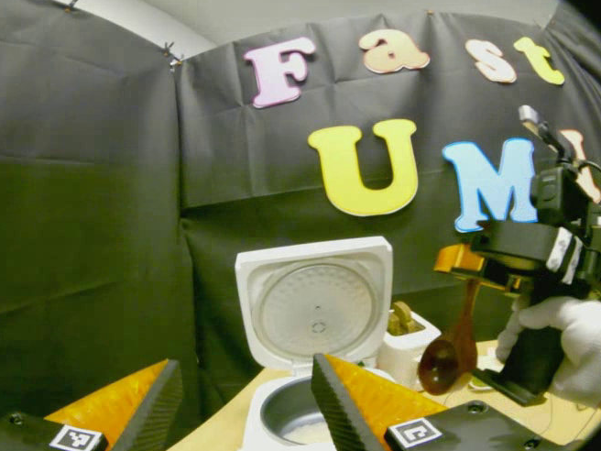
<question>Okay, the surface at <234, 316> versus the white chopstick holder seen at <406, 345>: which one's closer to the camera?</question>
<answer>The white chopstick holder seen at <406, 345></answer>
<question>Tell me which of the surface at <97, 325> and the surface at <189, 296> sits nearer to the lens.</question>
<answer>The surface at <97, 325></answer>
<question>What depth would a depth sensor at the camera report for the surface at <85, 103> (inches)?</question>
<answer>Approximately 27.1 inches</answer>
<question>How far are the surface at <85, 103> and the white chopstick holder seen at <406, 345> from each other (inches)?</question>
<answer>Approximately 47.1 inches</answer>
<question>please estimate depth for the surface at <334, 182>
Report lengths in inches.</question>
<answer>Approximately 37.2 inches</answer>
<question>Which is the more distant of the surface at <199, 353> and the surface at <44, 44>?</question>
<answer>The surface at <199, 353></answer>
